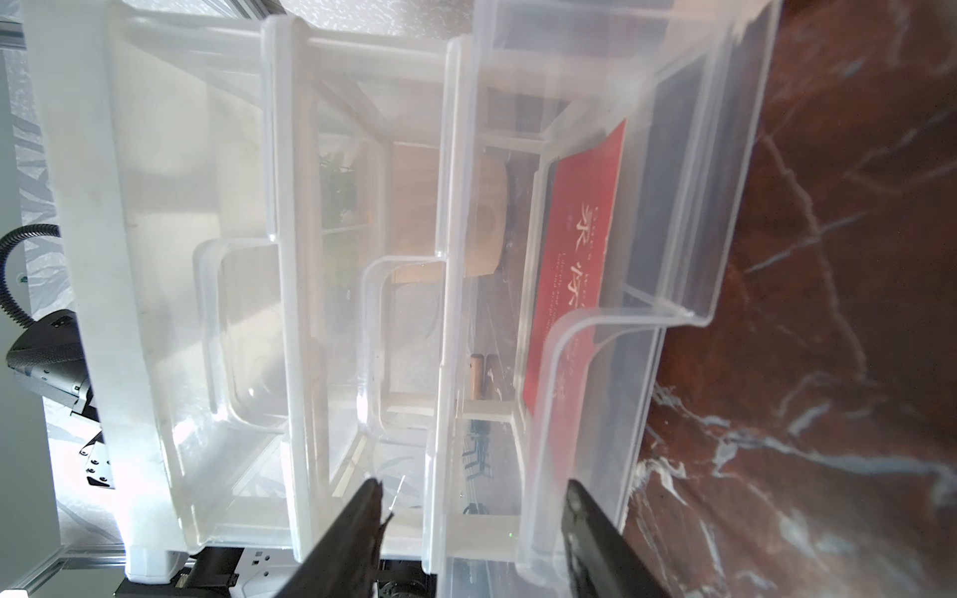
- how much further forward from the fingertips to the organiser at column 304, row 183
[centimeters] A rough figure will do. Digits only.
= 5
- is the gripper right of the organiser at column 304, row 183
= Yes.
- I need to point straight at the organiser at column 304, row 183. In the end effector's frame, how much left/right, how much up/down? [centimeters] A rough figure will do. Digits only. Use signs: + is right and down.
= -5, -7
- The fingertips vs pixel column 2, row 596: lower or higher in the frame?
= Higher.
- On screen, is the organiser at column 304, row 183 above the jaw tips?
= Yes.
